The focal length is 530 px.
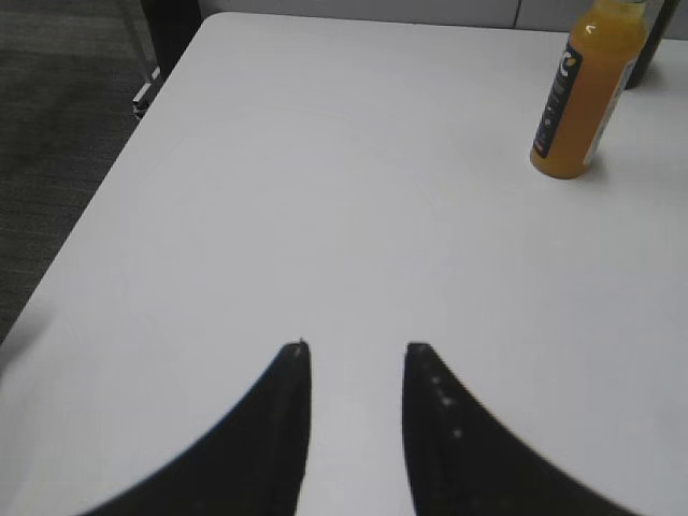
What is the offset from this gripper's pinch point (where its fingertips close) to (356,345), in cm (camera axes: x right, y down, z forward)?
(0.4, 3.3, 21.6)

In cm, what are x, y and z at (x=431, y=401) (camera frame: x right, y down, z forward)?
(1.4, 2.7, 9.1)

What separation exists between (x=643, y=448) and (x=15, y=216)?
1300 mm

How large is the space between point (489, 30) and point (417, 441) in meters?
0.56

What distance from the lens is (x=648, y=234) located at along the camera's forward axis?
15.11 inches

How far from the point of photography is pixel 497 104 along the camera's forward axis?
1.612 feet

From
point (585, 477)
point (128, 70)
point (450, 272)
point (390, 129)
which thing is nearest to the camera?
point (585, 477)

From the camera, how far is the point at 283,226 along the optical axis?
0.41 metres

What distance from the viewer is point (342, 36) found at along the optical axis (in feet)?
1.92

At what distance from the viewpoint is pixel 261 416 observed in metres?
0.09

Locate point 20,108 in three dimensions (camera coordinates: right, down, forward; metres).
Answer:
(-0.901, -0.371, 1.469)

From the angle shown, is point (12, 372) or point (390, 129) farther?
point (390, 129)

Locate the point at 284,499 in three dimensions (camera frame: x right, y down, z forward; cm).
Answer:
(-1.0, 4.2, 8.7)

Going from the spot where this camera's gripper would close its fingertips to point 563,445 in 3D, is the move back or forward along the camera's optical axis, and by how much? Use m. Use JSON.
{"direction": "forward", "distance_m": 0.171}

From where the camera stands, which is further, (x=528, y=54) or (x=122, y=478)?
(x=528, y=54)

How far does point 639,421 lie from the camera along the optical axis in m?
0.30

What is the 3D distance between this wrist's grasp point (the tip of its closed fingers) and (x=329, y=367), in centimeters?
21.3

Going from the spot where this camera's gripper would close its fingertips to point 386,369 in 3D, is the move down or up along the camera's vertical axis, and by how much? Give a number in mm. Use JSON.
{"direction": "down", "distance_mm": 46}

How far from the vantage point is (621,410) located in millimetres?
302

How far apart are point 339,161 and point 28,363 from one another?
268 millimetres

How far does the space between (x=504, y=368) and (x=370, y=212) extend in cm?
15.5

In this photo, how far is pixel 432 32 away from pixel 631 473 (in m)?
0.46

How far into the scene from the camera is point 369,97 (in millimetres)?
509

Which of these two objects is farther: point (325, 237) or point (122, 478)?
point (325, 237)

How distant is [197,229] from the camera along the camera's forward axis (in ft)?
1.33

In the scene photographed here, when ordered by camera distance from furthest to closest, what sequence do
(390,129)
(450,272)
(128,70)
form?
(128,70)
(390,129)
(450,272)

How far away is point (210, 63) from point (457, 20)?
0.891ft
